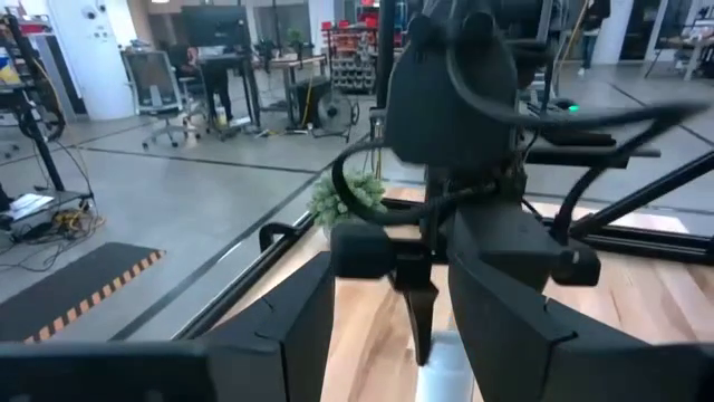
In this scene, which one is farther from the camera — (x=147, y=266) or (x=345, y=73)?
(x=345, y=73)

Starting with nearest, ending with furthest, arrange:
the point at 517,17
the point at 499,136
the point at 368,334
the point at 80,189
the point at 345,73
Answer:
the point at 499,136 → the point at 517,17 → the point at 368,334 → the point at 80,189 → the point at 345,73

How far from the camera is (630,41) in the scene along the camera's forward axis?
4548 mm

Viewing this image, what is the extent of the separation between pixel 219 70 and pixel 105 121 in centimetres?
245.3

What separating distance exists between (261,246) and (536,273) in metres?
0.607

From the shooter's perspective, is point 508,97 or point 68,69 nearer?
point 508,97

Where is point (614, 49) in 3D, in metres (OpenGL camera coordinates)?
(3.265, 1.986, -4.586)

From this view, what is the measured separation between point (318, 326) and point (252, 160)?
3845 millimetres

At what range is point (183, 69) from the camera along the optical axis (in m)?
3.831

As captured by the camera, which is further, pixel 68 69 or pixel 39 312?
pixel 68 69

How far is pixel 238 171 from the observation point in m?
3.452

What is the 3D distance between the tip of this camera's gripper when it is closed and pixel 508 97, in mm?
93

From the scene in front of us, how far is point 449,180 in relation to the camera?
0.233 meters

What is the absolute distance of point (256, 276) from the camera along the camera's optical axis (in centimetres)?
61.4

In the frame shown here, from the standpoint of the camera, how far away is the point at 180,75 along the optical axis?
3846 millimetres

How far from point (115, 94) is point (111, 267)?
352.4 cm

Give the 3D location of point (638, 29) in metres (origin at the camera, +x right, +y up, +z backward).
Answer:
(3.492, 2.189, -4.475)

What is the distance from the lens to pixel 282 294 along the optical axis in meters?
0.076

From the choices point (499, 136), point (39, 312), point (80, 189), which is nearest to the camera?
point (499, 136)

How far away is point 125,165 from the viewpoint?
3.695 metres

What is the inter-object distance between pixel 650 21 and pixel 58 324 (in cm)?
637.3

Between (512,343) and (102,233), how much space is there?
300.7 cm

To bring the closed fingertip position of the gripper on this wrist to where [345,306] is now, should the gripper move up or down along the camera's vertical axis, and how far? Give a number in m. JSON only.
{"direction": "down", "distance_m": 0.138}

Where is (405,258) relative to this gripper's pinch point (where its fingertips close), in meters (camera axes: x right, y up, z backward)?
(0.020, -0.016, -0.128)

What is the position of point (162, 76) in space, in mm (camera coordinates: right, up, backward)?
(-2064, 1334, -3737)

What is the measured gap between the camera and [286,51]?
420.3cm

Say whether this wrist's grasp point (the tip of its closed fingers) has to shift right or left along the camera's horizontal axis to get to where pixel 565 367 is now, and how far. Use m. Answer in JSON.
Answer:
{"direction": "right", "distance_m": 0.022}
